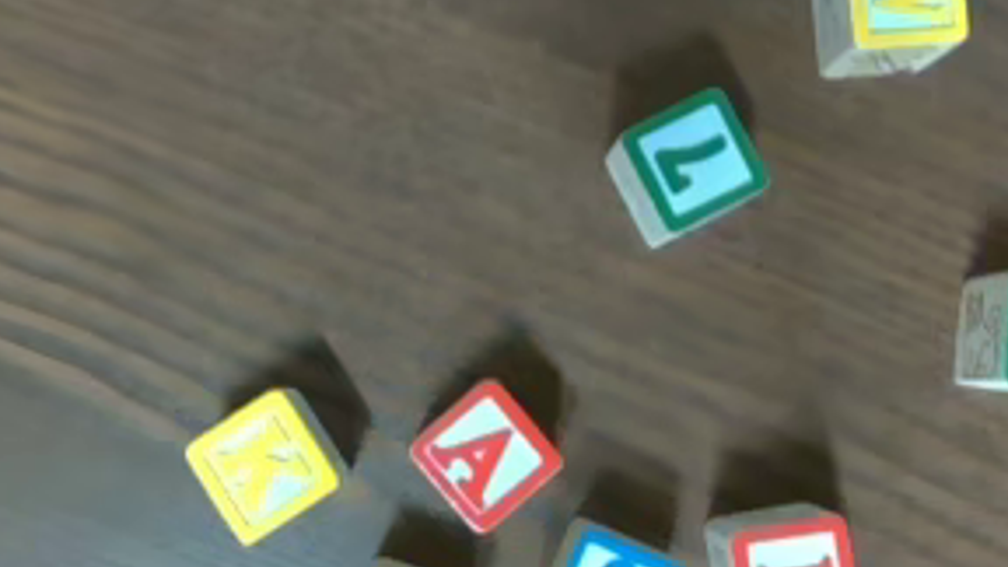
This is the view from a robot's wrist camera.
To set a sponge in the opposite half of the image from the green cube located at column 687, row 169, should the robot put it in the left or right half? Answer: Left
Turned upside down by a half turn, would the image show the green cube located at column 687, row 169 in its left half? Answer: Yes
